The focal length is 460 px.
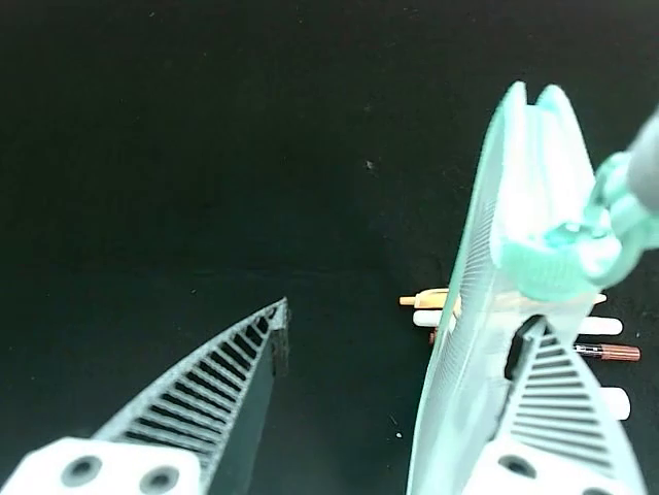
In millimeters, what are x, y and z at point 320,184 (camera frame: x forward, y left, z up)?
(392, 8, 53)

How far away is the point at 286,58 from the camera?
0.44 meters

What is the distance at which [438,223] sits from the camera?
373mm

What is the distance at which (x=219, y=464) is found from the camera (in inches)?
3.28

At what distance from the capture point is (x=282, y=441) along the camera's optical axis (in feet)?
1.06

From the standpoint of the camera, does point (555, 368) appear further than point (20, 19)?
No

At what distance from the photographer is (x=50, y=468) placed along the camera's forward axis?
7.3 cm

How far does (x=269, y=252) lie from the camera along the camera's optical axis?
0.37m

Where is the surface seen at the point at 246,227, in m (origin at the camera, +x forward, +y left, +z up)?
(0.382, 0.068, 0.016)

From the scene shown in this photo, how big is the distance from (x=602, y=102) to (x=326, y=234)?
266 mm

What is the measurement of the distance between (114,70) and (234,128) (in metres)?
0.14

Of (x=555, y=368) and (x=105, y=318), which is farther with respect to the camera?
(x=105, y=318)

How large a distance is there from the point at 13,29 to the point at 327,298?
43.1 cm

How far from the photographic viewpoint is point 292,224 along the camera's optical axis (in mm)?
381

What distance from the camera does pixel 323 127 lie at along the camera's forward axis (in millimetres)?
412

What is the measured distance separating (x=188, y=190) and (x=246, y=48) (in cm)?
15.4
